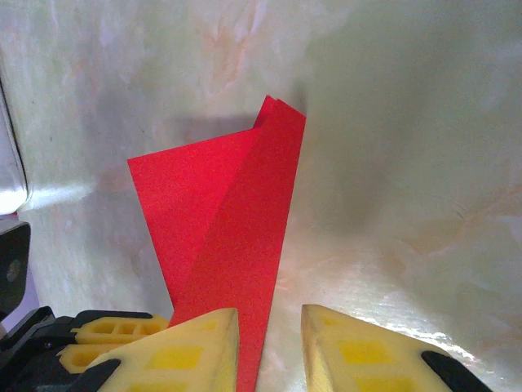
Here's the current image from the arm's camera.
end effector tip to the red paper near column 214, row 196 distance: 0.061 m
